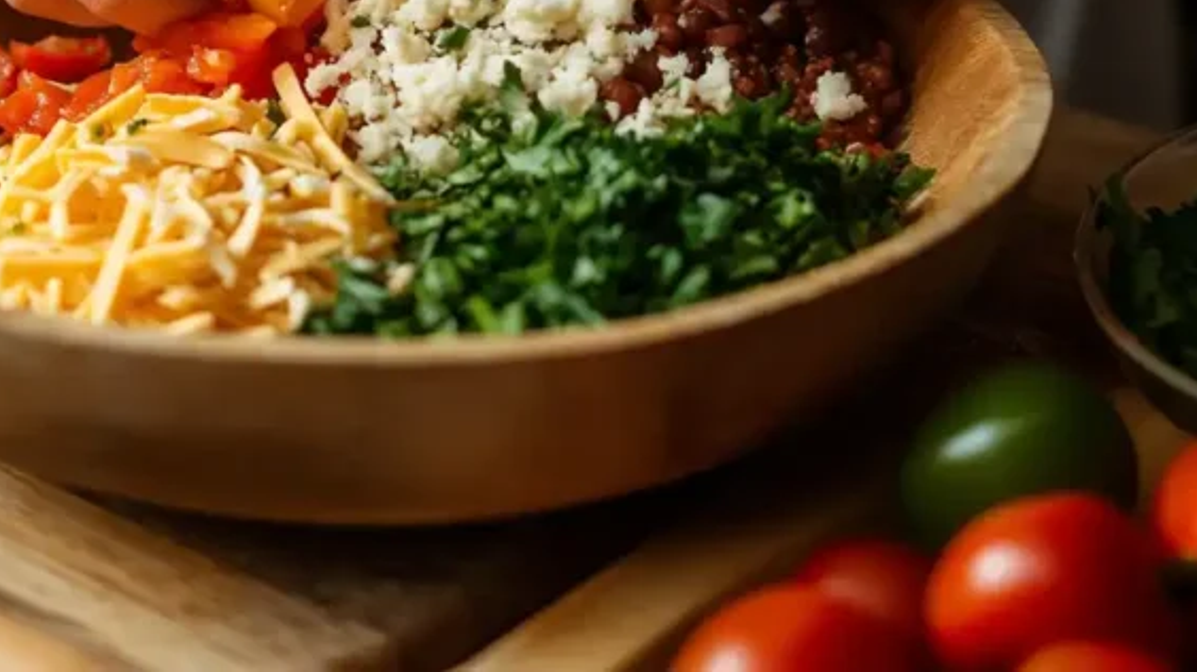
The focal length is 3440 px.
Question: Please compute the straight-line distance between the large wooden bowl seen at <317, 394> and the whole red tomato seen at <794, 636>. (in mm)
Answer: ~120 millimeters

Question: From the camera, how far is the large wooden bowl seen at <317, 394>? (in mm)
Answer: ~783 millimeters

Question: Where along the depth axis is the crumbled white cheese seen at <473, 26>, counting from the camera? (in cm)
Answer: ~95.6 centimeters

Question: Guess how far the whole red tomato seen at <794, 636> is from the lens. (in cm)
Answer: ~75.3 centimeters

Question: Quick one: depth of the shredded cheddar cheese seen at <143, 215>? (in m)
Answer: ~0.865 meters

